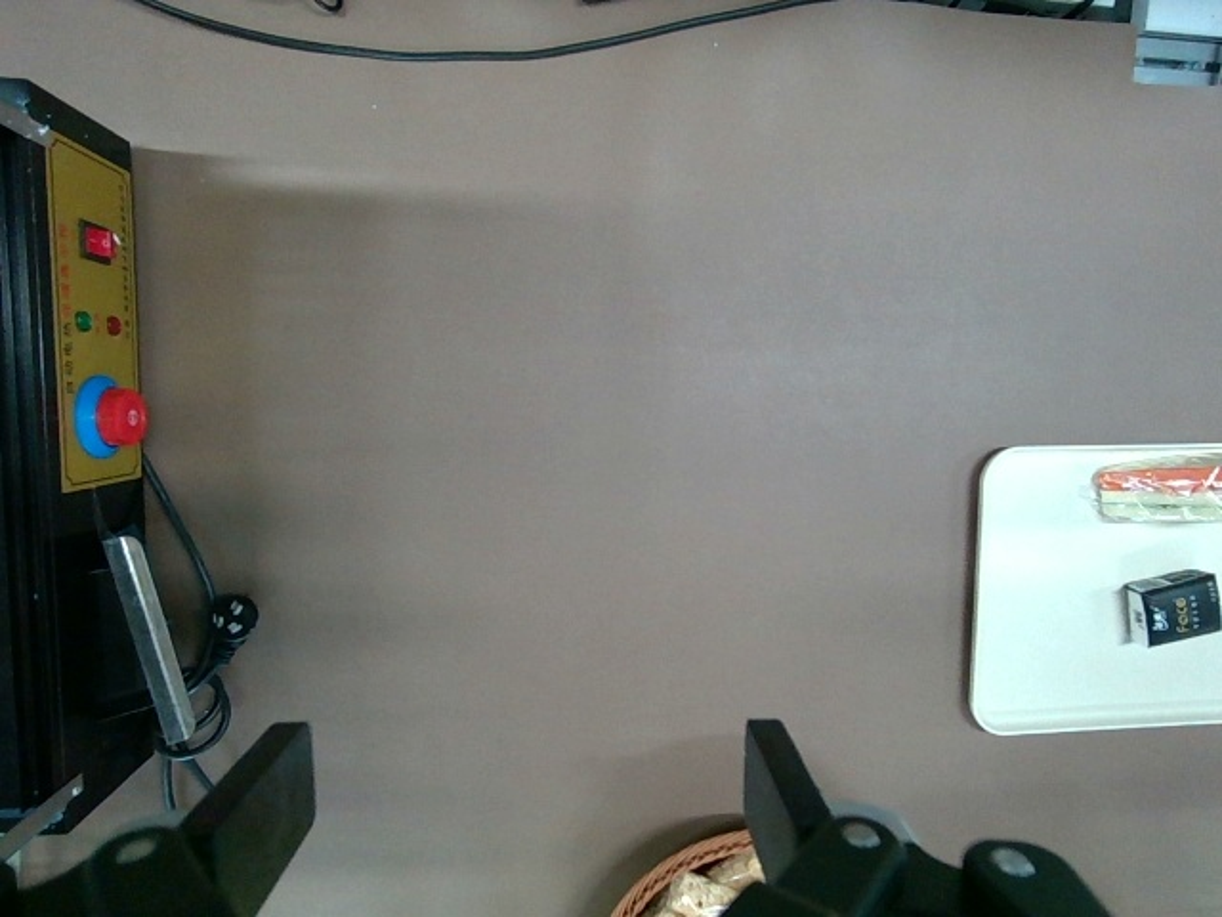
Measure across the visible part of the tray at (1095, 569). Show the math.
True size ≈ 25.9 cm
Edge pixels: (1095, 447), (1095, 728)
Size in the image = 728 − 447 = 281 px
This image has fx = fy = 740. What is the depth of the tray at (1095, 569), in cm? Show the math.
Depth = focal length × true size / size in the image = 740 × 25.9 / 281 = 68.2 cm
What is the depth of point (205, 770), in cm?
59.1
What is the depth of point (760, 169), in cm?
58.3
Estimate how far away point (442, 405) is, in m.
0.577
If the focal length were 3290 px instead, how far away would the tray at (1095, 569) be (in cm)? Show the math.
Depth = focal length × true size / size in the image = 3290 × 25.9 / 281 = 303.2 cm
